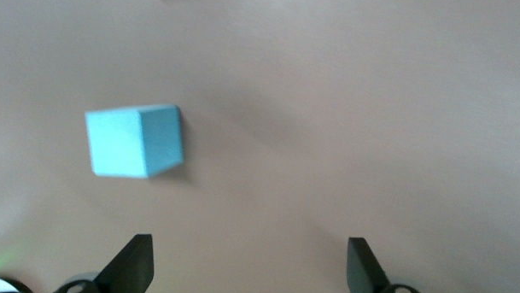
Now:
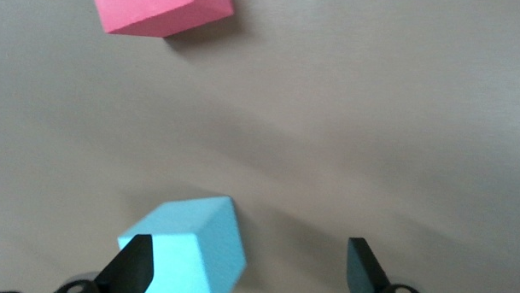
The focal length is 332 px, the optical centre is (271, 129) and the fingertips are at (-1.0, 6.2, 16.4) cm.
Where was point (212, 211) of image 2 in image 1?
[158, 108]
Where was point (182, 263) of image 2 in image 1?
[126, 135]
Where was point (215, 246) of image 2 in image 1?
[156, 131]
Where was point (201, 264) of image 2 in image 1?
[139, 136]
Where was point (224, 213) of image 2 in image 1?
[169, 114]
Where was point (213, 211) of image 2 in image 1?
[160, 108]
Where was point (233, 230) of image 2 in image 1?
[174, 128]
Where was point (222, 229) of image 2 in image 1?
[165, 123]
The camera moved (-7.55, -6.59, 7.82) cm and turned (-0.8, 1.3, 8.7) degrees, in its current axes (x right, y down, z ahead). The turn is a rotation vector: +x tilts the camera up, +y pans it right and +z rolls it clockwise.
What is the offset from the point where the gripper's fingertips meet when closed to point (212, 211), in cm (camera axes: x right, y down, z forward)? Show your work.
Same point in image 1: (158, 108)
Lens distortion: small
Without the rotation = (158, 108) rotated by (0.8, -1.3, -8.7) degrees = (147, 121)
Shift in y = 121 - 211 = -90 px
Pixels from centre = 121 - 129 = -8 px
Depth = (focal length * move down - pixels from centre * move ahead) / shift = (332 * (-6.59) - (-8) * 7.82) / (-90) = (-2187.88 - (-62.56)) / (-90) = -2125.32 / (-90) = 23.6 cm
Right of the camera = (x - centre x) * depth / focal length = (212 - 271) * 23.6 / 332 = -4.2 cm
Down from the camera = (y - centre y) * depth / focal length = (211 - 129) * 23.6 / 332 = 5.8 cm
Offset = (right, down, depth) - fingertips = (-4.2, 5.8, 23.6) - (-1.0, 6.2, 16.4) = (-3.2, -0.4, 7.2) cm
Between the fingers? no
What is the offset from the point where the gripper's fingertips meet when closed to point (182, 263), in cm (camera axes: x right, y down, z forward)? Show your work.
Same point in image 1: (126, 135)
Lens distortion: small
Without the rotation = (126, 135) rotated by (0.8, -1.3, -8.7) degrees = (119, 153)
Shift in y = 153 - 263 = -110 px
Pixels from centre = 153 - 129 = 24 px
Depth = (focal length * move down - pixels from centre * move ahead) / shift = (332 * (-6.59) - 24 * 7.82) / (-110) = (-2187.88 - 187.68) / (-110) = -2375.56 / (-110) = 21.6 cm
Right of the camera = (x - centre x) * depth / focal length = (182 - 271) * 21.6 / 332 = -5.8 cm
Down from the camera = (y - centre y) * depth / focal length = (263 - 129) * 21.6 / 332 = 8.7 cm
Offset = (right, down, depth) - fingertips = (-5.8, 8.7, 21.6) - (-1.0, 6.2, 16.4) = (-4.8, 2.5, 5.2) cm
Between the fingers? no
